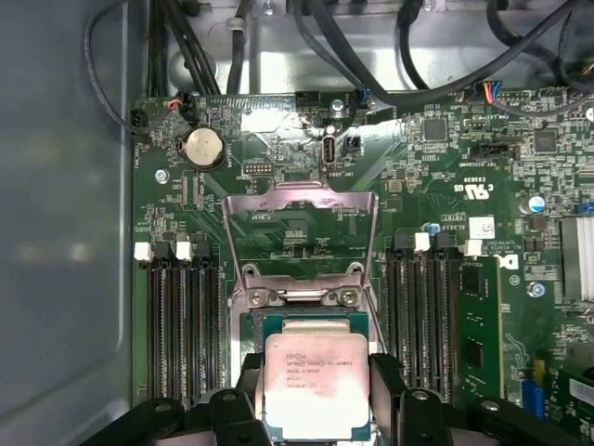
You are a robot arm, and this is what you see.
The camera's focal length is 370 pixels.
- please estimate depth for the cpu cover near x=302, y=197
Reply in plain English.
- The camera is separated from the cpu cover near x=302, y=197 by 192 mm.
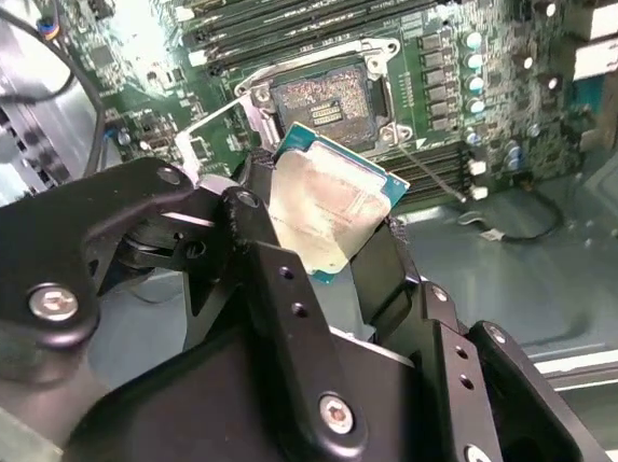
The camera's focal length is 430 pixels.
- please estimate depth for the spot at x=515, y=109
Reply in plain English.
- The camera is separated from the spot at x=515, y=109 by 278 mm.
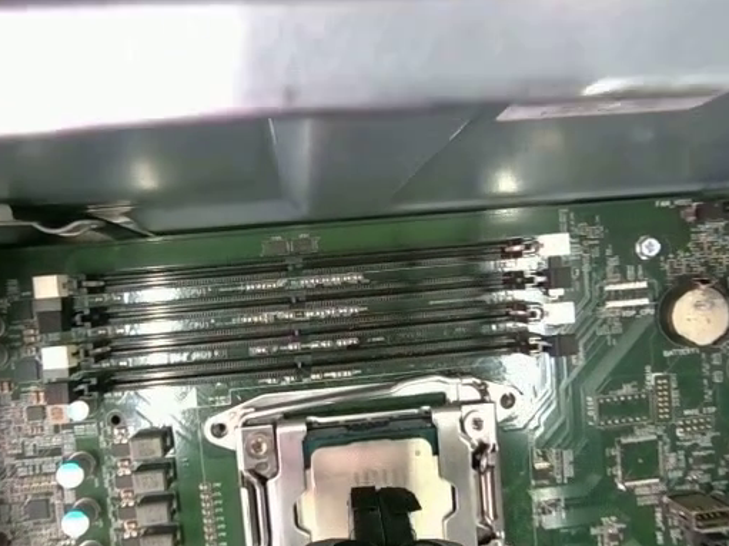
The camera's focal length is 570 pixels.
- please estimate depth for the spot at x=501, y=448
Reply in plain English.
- The camera is separated from the spot at x=501, y=448 by 187 mm.
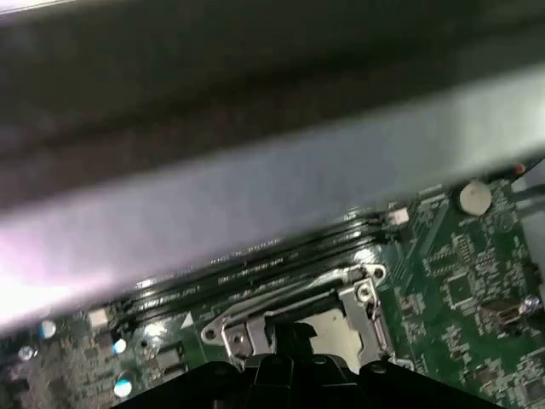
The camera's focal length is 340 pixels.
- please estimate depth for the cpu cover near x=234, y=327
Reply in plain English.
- The camera is separated from the cpu cover near x=234, y=327 by 168 mm.
